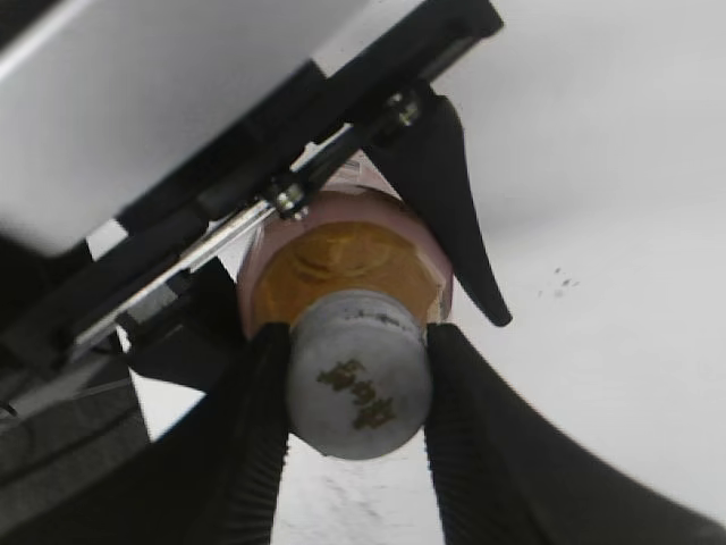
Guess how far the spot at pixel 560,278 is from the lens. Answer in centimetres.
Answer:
About 33.3 cm.
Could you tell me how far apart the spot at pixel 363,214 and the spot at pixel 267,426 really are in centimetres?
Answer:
About 6.8 cm.
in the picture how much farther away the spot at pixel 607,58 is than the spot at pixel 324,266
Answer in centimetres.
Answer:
About 17.3 cm.
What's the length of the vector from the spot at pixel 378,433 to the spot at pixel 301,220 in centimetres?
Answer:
About 6.1 cm.
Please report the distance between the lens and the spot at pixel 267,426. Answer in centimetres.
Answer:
About 9.2 cm.
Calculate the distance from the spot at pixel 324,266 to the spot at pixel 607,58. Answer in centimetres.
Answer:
About 25.0 cm.
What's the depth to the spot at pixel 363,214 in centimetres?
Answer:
About 14.5 cm.
